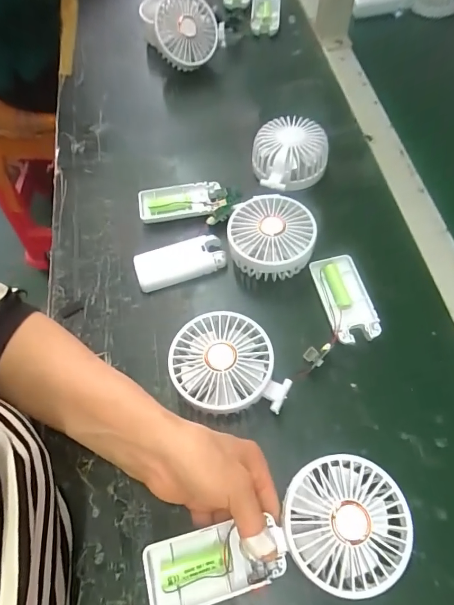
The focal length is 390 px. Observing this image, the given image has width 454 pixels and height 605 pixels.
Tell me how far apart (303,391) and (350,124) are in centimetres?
37.7

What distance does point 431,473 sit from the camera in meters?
0.307

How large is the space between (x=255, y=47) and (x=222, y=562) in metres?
0.714

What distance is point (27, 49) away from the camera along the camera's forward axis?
0.768 metres

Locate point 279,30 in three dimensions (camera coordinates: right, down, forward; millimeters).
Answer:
(86, -440, 656)

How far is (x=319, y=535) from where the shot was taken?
253mm

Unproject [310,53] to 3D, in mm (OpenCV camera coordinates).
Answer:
(129, -379, 616)

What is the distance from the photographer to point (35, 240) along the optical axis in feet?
3.990

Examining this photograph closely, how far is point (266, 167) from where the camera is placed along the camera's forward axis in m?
0.451

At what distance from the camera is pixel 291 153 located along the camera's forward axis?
44.2 cm

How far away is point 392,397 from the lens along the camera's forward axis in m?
0.341

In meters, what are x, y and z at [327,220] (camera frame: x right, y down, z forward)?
(0.117, -0.094, 0.456)

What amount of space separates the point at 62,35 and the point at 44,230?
0.639 m

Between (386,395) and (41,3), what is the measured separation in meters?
0.821

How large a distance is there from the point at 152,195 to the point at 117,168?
75 mm

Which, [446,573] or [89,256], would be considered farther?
[89,256]

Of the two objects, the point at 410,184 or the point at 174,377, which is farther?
the point at 410,184

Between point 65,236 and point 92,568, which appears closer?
point 92,568

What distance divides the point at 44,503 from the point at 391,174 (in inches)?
19.41

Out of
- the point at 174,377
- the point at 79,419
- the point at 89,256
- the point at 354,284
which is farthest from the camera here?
the point at 89,256

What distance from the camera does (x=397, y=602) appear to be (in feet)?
0.868

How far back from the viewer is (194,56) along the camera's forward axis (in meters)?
0.577

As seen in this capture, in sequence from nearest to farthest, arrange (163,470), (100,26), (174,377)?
1. (163,470)
2. (174,377)
3. (100,26)
